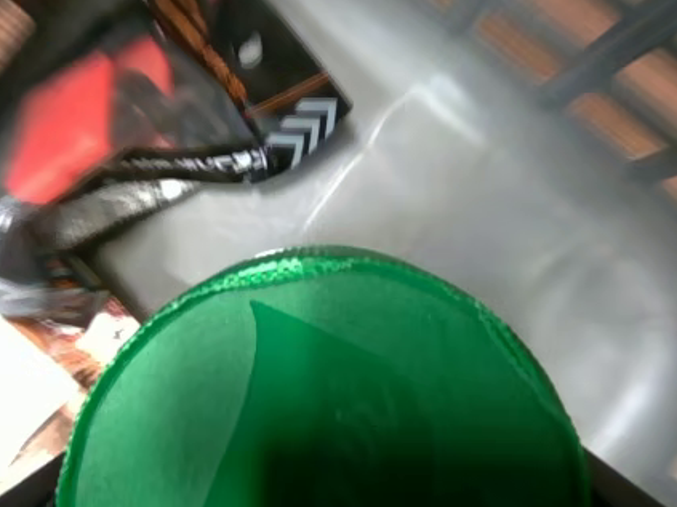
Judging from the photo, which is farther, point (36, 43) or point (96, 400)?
point (36, 43)

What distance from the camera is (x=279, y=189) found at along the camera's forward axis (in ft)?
0.544

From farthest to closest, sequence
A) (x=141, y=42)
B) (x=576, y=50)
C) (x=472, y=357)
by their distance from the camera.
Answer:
(x=141, y=42) > (x=576, y=50) > (x=472, y=357)

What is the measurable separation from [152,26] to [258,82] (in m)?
0.037

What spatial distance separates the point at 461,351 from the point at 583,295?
0.412ft

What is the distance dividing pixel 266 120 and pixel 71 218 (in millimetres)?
62

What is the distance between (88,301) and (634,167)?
0.158 metres

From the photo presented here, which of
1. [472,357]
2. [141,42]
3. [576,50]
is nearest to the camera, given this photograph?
[472,357]

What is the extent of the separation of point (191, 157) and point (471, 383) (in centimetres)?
11.3

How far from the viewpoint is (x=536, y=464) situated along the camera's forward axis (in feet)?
0.193

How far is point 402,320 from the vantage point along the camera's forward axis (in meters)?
0.059

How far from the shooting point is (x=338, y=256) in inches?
2.37

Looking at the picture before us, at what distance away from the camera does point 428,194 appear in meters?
0.167

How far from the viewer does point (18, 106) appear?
0.143 m

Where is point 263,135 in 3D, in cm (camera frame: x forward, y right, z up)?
(15.3, -2.2, 3.5)

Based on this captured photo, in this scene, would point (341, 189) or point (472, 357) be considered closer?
point (472, 357)

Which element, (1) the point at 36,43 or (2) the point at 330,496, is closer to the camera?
(2) the point at 330,496

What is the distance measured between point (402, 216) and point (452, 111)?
3.7 cm

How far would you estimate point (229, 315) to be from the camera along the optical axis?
2.34 inches

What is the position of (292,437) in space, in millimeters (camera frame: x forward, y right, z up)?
(59, -5, -21)

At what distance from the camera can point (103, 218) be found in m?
0.152

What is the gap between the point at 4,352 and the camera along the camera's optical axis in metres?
0.141

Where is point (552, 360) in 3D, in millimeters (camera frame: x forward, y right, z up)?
(167, 68, -34)
